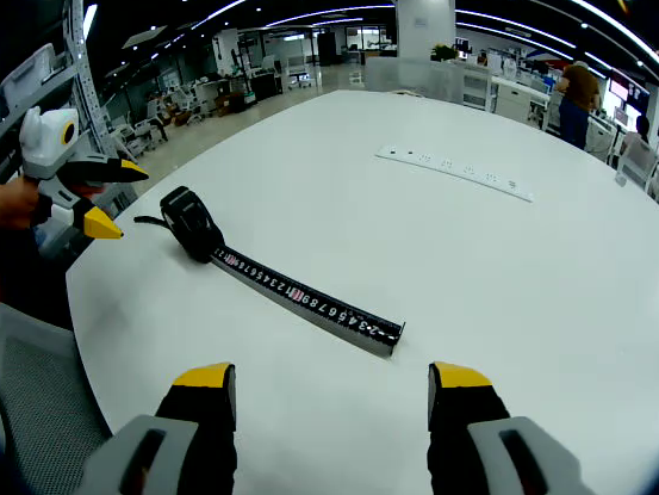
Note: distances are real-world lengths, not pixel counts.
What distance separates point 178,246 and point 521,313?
17.44 inches

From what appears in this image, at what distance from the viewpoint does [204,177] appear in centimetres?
47.0

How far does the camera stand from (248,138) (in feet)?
1.97

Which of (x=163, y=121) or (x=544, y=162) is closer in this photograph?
(x=544, y=162)

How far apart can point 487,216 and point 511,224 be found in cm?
3.9

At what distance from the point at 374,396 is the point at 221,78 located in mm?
5682

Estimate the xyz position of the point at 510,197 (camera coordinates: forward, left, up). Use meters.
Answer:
(0.332, -0.297, 0.083)

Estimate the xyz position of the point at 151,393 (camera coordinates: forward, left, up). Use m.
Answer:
(0.174, 0.179, -0.145)

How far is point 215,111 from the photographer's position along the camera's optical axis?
13.828 feet

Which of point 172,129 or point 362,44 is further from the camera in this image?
point 362,44

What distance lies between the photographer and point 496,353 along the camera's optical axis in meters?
0.18

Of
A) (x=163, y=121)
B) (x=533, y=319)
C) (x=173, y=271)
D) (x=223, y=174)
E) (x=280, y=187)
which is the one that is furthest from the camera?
(x=163, y=121)

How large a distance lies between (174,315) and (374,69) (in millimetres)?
1157

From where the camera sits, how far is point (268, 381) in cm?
18.8

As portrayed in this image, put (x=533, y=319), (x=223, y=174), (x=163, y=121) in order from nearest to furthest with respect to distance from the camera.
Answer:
(x=533, y=319), (x=223, y=174), (x=163, y=121)

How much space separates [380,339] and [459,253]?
0.15 metres

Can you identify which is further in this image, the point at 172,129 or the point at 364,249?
the point at 172,129

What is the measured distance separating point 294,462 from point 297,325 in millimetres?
125

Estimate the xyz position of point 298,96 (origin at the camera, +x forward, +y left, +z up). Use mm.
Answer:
(4232, 616, 2924)

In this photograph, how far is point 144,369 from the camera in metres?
0.19

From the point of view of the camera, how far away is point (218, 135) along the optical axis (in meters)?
3.13

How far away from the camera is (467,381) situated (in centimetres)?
7.7

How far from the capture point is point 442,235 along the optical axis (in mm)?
286
